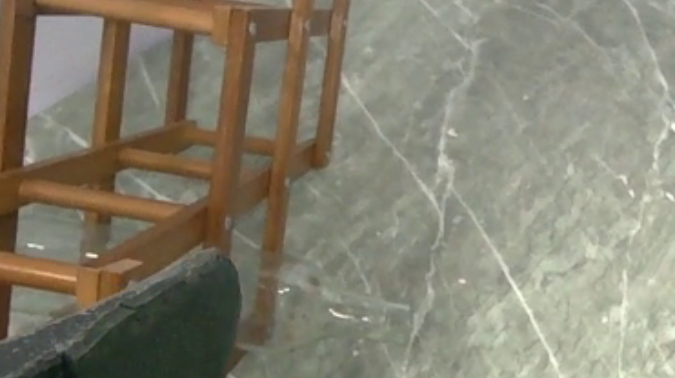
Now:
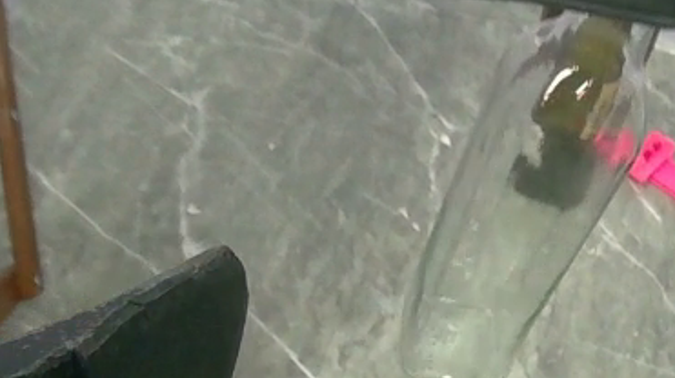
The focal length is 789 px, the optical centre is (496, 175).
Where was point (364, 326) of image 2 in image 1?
[568, 262]
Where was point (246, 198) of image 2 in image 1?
[495, 134]
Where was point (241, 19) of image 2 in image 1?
out of view
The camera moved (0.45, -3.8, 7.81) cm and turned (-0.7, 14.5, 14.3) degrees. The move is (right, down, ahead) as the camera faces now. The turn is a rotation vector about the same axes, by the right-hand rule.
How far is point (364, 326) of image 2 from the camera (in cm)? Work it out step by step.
In image 1: (568, 262)
Lens distortion: small
Corrected for the turn = (568, 262) rotated by (0.7, -14.5, -14.3) degrees = (387, 257)
Disparity in y = 257 - 326 = -69 px
Pixels from centre = 257 - 175 = 82 px
Depth = (focal length * move down - pixels from centre * move ahead) / disparity = (789 * (-3.8) - 82 * 7.81) / (-69) = (-2998.2 - 640.42) / (-69) = -3638.62 / (-69) = 52.7 cm
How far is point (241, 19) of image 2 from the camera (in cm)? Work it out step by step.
In image 1: out of view, so can't triangulate
Depth ~ 67.8 cm
